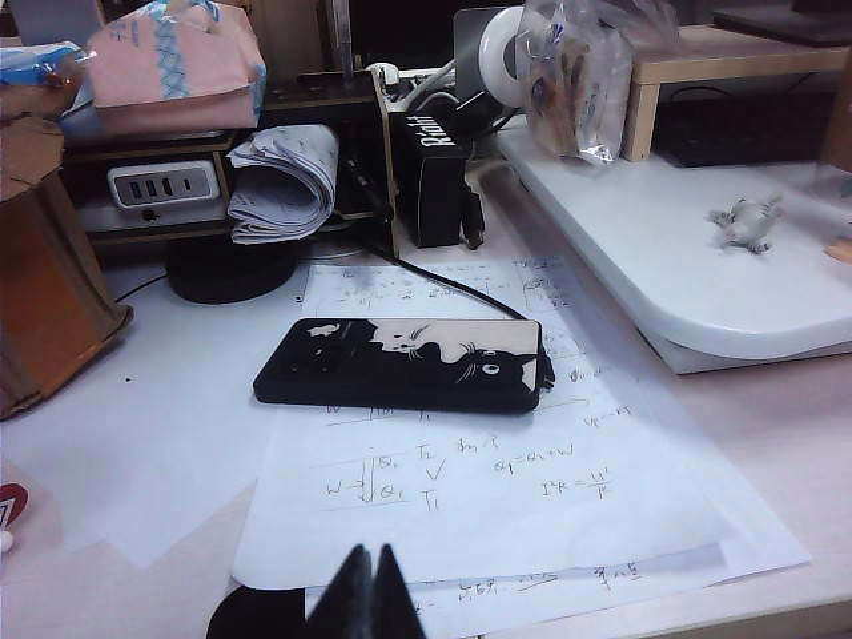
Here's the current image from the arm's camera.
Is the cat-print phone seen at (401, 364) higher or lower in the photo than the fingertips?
higher
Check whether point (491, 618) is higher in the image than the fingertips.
no
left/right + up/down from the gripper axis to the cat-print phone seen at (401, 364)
left: 0.015 metres, down: 0.128 metres
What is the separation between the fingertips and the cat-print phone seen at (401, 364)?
roughly 0.262 metres
